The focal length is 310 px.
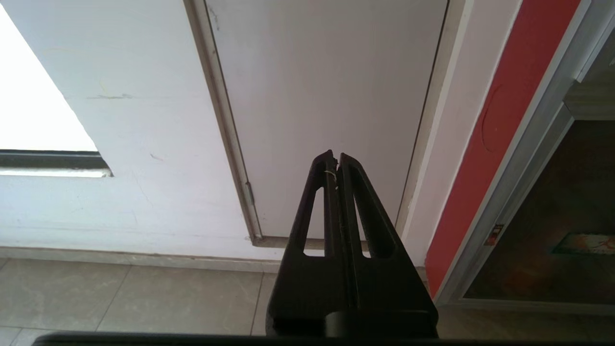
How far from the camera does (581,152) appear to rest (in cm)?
55.9

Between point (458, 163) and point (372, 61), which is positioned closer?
point (372, 61)

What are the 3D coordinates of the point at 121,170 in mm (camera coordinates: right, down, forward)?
(-561, -19, 932)

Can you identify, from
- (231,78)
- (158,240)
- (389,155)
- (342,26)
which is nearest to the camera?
(342,26)

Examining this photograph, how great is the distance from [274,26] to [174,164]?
48.6 centimetres

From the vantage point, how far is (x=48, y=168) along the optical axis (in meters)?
0.991

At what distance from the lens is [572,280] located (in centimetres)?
84.2

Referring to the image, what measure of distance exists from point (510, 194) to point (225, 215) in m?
0.803

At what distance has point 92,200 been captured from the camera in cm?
104.2

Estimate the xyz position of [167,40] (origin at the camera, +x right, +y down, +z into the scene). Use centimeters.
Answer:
(-29.8, -28.9, 65.9)

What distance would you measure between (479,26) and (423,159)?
1.141 feet

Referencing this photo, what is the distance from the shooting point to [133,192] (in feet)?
3.270

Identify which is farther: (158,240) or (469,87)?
(158,240)

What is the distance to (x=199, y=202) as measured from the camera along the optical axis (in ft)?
3.287

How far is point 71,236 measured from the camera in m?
1.206

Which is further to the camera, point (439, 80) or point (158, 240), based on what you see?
point (158, 240)

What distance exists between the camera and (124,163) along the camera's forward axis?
91.3 centimetres

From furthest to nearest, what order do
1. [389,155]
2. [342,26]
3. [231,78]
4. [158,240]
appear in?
[158,240] → [389,155] → [231,78] → [342,26]

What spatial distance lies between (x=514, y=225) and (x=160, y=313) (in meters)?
1.174

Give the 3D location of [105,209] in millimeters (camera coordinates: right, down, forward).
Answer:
(-696, 112, 1068)

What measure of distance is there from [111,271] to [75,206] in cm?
34.3

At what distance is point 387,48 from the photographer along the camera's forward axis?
66.4cm

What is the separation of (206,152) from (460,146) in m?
0.661
